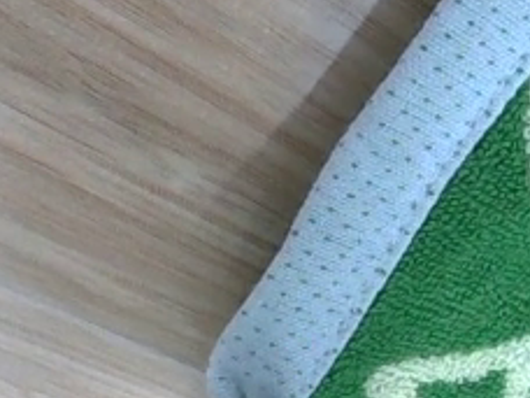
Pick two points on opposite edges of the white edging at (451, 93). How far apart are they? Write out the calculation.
Real size ≈ 1.6 cm
Endpoints: (402, 57), (492, 123)
Apparent size = √((492 - 402)² + (123 - 57)²) = 112 px
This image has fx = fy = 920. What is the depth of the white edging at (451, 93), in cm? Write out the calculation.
Distance from the camera = focal length · real size / apparent size = 920 · 1.6 / 112 = 13.1 cm
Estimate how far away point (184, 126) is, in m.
0.129
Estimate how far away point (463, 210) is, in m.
0.141
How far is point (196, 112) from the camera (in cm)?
12.8
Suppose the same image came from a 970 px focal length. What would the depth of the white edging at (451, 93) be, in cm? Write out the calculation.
Distance from the camera = focal length · real size / apparent size = 970 · 1.6 / 112 = 13.9 cm
